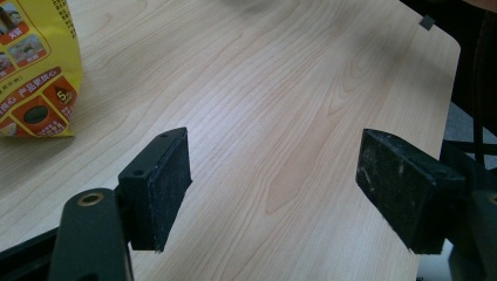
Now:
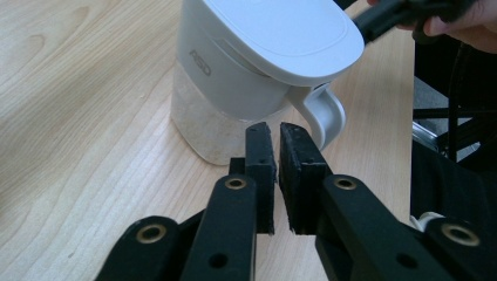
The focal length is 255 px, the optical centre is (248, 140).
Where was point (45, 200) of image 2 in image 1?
[138, 111]
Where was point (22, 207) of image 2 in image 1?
[123, 112]
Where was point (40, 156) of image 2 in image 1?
[137, 81]
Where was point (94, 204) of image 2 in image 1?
[171, 122]
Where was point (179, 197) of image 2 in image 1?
[234, 132]
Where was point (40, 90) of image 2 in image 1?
[141, 37]
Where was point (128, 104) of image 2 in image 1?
[202, 59]
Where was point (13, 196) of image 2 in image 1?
[118, 103]
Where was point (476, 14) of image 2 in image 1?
out of view
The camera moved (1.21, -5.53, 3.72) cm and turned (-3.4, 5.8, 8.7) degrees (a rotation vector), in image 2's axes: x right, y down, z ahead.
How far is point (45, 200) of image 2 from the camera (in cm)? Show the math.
Match in image 1: (138, 111)
Lens distortion: small
With the camera's turn undone = (138, 111) rotated by (3.4, -5.8, -8.7) degrees = (100, 114)
Disparity in y = 114 - 200 = -86 px
Pixels from centre = 114 - 140 = -26 px
Depth = (focal length · move down - pixels from centre · move ahead) / disparity = (255 · (-5.53) - (-26) · 3.72) / (-86) = (-1410.15 - (-96.72)) / (-86) = -1313.43 / (-86) = 15.3 cm
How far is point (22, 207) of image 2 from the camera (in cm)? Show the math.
Match in image 1: (123, 112)
Lens distortion: small
With the camera's turn undone = (123, 112) rotated by (3.4, -5.8, -8.7) degrees = (84, 117)
Disparity in y = 117 - 207 = -90 px
Pixels from centre = 117 - 140 = -23 px
Depth = (focal length · move down - pixels from centre · move ahead) / disparity = (255 · (-5.53) - (-23) · 3.72) / (-90) = (-1410.15 - (-85.56)) / (-90) = -1324.59 / (-90) = 14.7 cm
